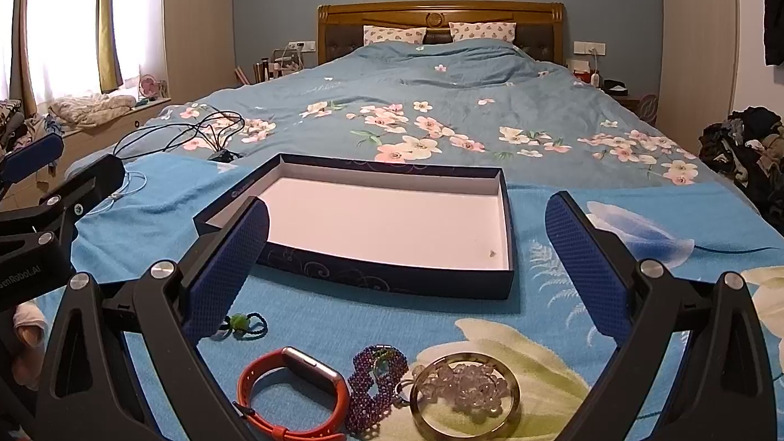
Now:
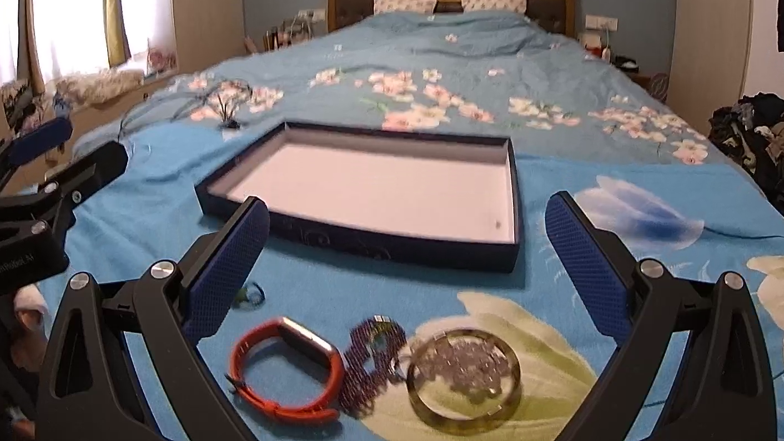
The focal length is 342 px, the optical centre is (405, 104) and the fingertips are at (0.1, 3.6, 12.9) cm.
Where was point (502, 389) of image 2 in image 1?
[503, 408]
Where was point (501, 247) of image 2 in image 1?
[496, 275]
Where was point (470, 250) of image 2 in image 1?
[466, 278]
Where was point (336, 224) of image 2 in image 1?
[335, 255]
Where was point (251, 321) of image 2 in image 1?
[256, 351]
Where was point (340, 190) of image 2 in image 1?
[336, 222]
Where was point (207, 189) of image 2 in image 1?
[205, 220]
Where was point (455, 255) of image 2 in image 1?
[451, 284]
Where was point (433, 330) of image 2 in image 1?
[433, 355]
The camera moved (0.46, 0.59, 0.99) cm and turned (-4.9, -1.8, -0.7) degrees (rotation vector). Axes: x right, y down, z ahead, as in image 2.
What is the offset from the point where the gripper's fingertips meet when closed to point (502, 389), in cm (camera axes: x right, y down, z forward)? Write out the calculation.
In image 1: (503, 408)
Lens distortion: too large to triangulate
Depth ≈ 13.4 cm
Right of the camera ≈ 5.4 cm
Down from the camera ≈ 15.8 cm
Offset = (right, down, depth) − fingertips = (5.4, 15.8, 13.4) − (0.1, 3.6, 12.9) = (5.3, 12.2, 0.5) cm
Between the fingers? no
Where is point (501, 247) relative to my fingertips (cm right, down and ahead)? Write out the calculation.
In image 1: (496, 275)
Lens distortion: too large to triangulate
Depth ≈ 22.0 cm
Right of the camera ≈ 6.8 cm
Down from the camera ≈ 10.2 cm
Offset = (right, down, depth) − fingertips = (6.8, 10.2, 22.0) − (0.1, 3.6, 12.9) = (6.7, 6.6, 9.1) cm
Between the fingers? no
